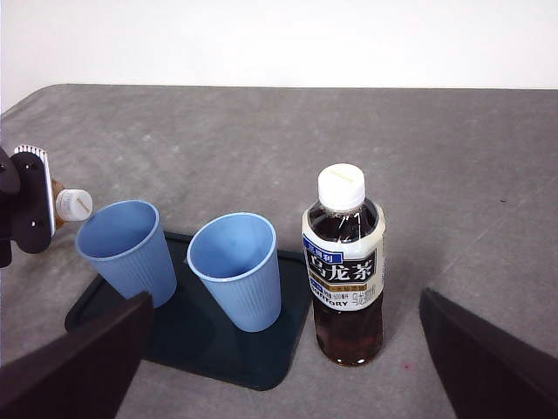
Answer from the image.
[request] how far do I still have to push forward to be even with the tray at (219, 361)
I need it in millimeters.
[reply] 206 mm
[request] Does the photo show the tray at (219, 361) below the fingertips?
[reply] yes
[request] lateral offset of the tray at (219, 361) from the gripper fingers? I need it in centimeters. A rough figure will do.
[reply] left by 7 cm
